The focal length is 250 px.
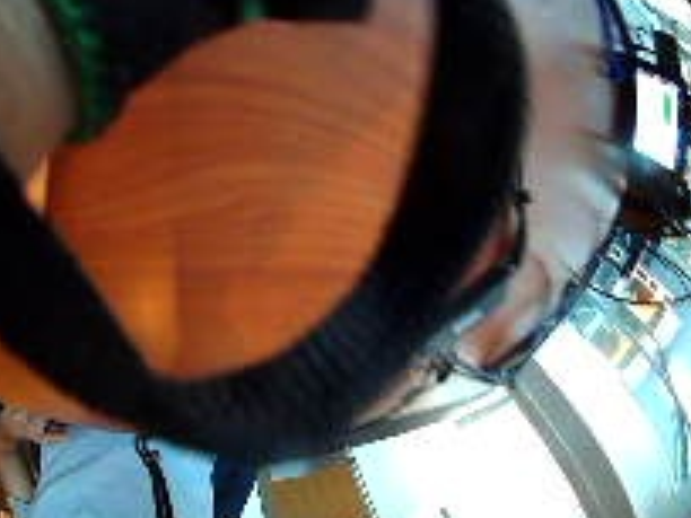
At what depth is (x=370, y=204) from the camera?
0.125 meters

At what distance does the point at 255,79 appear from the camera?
0.077 metres

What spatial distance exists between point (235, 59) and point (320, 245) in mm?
87

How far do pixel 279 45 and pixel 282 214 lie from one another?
6.8 cm

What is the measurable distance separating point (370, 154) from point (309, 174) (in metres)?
0.030

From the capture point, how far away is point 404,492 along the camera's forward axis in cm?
138.4

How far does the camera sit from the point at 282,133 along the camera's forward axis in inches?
3.59

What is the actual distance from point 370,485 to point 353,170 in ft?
7.249

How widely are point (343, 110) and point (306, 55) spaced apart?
26 millimetres

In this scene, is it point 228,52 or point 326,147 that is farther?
point 326,147

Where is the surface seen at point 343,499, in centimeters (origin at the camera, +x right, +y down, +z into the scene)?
(8.0, 241.2, 192.9)

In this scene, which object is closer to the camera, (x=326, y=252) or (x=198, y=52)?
(x=198, y=52)

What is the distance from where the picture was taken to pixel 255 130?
8.6 centimetres

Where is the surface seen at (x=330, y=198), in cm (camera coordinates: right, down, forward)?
(-0.6, -2.8, 11.4)

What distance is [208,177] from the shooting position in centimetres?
8.7

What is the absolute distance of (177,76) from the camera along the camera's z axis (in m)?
0.064

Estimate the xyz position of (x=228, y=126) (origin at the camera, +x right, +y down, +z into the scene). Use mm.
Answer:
(-41, -49, 81)

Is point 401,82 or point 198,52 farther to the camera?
point 401,82

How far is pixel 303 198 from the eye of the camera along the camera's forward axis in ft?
0.355

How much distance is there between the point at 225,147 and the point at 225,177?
12 mm

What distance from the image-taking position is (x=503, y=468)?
1.182 metres
